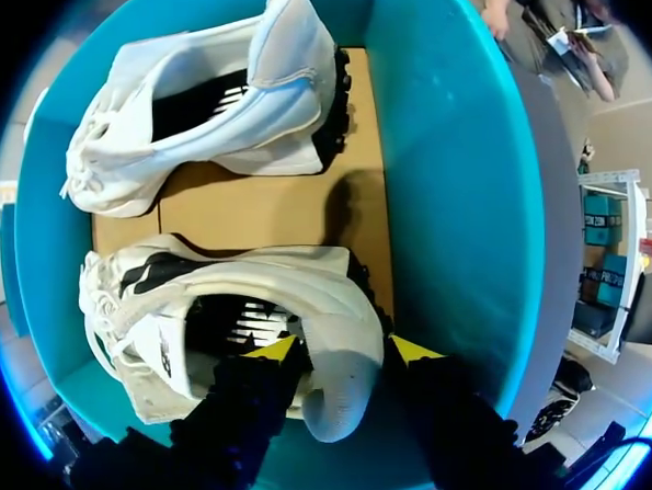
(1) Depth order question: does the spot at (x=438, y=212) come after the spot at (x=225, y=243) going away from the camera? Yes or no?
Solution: No
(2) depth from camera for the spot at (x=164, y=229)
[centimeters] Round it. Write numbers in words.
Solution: Eighteen centimetres
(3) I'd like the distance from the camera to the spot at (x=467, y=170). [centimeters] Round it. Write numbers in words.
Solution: Seven centimetres
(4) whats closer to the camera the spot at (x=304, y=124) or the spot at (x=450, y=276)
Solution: The spot at (x=450, y=276)
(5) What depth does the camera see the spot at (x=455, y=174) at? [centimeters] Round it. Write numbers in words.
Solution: Eight centimetres
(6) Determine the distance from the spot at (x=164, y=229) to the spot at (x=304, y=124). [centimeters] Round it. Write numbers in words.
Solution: Sixteen centimetres
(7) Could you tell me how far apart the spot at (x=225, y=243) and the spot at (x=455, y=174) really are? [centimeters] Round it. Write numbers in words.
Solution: Seventeen centimetres
